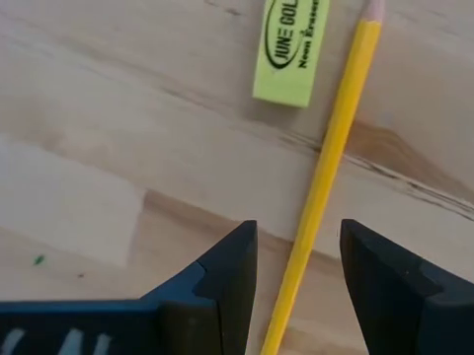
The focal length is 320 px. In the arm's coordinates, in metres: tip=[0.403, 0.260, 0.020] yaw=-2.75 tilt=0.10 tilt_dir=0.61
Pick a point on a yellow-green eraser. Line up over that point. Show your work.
Yellow-green eraser: at (291, 49)
Going straight down, the gripper lands at: (304, 210)
Error right in the image ≈ -0.006 m
Error up in the image ≈ 0.058 m
Image right, in the arm's axes = (cos(yaw), sin(yaw)) = (cos(-2.75), sin(-2.75)) = (-0.924, -0.382)
Image up, in the arm's axes = (-sin(yaw), cos(yaw)) = (0.382, -0.924)
Move = error right × image right + error up × image up = -0.006 × (-0.924, -0.382) + 0.058 × (0.382, -0.924) = (0.028, -0.051) m
New position = tip + move = (0.403, 0.260) + (0.028, -0.051) = (0.431, 0.209) m
Length of the move = √(0.028² + (-0.051)²) = 0.058 m
Already lined up (within 0.02 m)? 0.058 ≥ 0.02, so no
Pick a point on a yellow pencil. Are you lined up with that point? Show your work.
Yellow pencil: at (331, 159)
Going straight down, the gripper lands at: (304, 210)
Error right in the image ≈ 0.009 m
Error up in the image ≈ 0.021 m
Image right, in the arm's axes = (cos(yaw), sin(yaw)) = (cos(-2.75), sin(-2.75)) = (-0.924, -0.382)
Image up, in the arm's axes = (-sin(yaw), cos(yaw)) = (0.382, -0.924)
Move = error right × image right + error up × image up = 0.009 × (-0.924, -0.382) + 0.021 × (0.382, -0.924) = (0.000, -0.023) m
New position = tip + move = (0.403, 0.260) + (0.000, -0.023) = (0.403, 0.237) m
Length of the move = √(0.000² + (-0.023)²) = 0.023 m
Lined up (within 0.02 m)? 0.023 ≥ 0.02, so no
